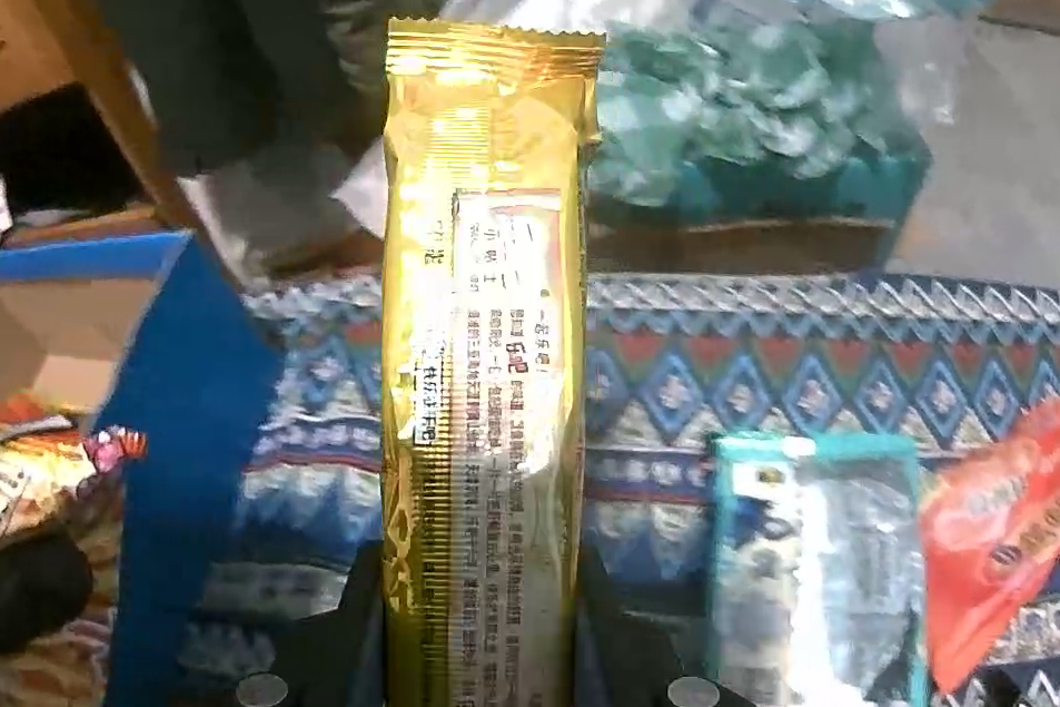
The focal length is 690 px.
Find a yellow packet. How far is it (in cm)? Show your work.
Pixel: (491, 110)
Edge pixels: (384, 532), (577, 541)
Apparent span = √((577 - 384)² + (541 - 532)²) = 193 px
True span ≈ 3.0 cm
Depth = focal length × true span / apparent span = 690 × 3.0 / 193 = 10.7 cm
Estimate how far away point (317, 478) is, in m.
0.323
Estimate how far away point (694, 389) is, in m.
0.327
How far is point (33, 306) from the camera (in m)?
0.383
